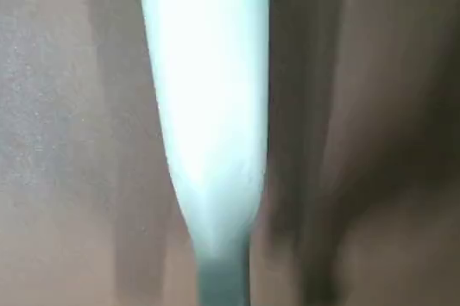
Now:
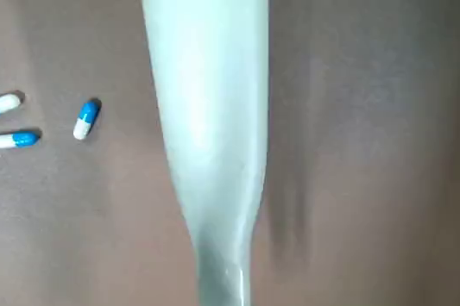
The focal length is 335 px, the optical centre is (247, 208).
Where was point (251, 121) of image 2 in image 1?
moved
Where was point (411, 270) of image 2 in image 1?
[298, 283]
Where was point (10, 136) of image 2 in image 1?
out of view
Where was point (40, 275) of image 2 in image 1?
out of view
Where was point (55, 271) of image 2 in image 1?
out of view
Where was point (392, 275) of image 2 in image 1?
[269, 282]
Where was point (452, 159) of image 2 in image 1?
[364, 124]
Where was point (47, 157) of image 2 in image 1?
out of view
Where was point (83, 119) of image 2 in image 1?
out of view
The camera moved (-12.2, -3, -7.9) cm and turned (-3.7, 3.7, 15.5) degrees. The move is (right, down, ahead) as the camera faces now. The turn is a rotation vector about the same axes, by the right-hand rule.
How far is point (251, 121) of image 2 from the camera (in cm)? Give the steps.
Same point in image 1: it moved, so can't triangulate
Estimated depth ≈ 11.7 cm
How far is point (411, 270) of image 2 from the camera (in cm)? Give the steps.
Same point in image 1: (298, 283)
Lens distortion: small
Without the rotation = (298, 283) rotated by (3.7, -3.7, -15.5) degrees = (291, 247)
Shift in x = 291 - 411 = -120 px
Pixels from centre = 291 - 247 = 44 px
Depth = (focal length × move right - pixels from centre × move ahead) / shift = (335 × (-12.2) - 44 × (-7.9)) / (-120) = (-4087 - (-347.6)) / (-120) = -3739.4 / (-120) = 31.2 cm
